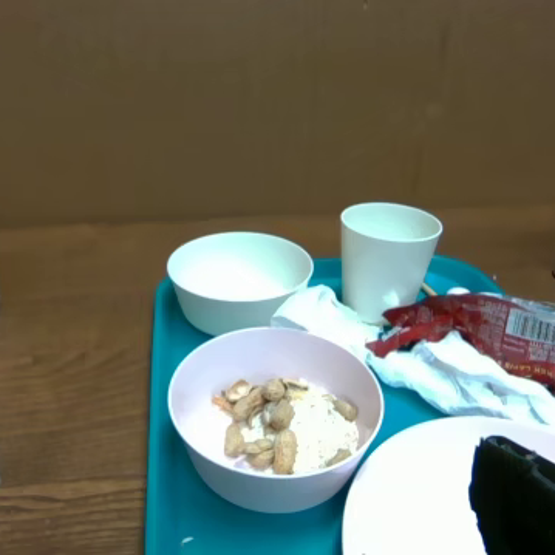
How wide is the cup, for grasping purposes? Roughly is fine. 6 centimeters
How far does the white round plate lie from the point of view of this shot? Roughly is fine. 26 centimeters
